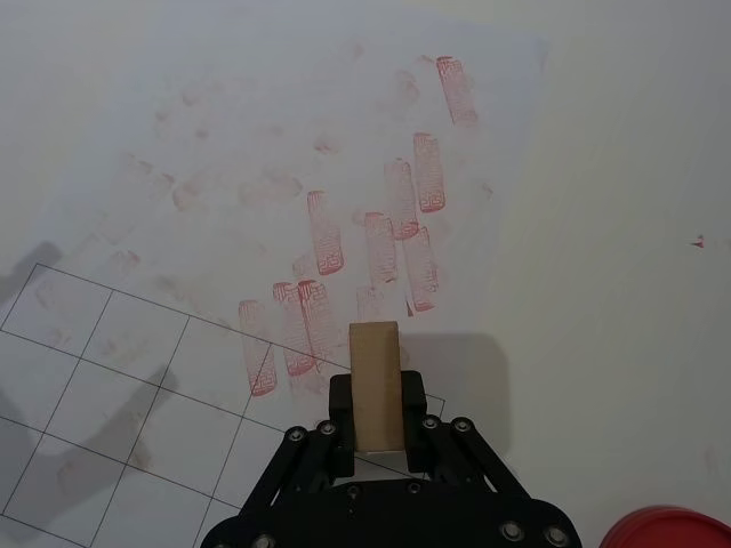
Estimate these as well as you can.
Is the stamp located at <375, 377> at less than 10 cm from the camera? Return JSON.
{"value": false}
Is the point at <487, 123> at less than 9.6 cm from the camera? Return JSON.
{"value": false}
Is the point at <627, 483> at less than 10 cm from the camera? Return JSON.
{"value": false}
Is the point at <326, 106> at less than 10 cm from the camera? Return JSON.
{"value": false}
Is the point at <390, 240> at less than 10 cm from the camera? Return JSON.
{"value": false}
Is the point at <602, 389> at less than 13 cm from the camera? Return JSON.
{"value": false}
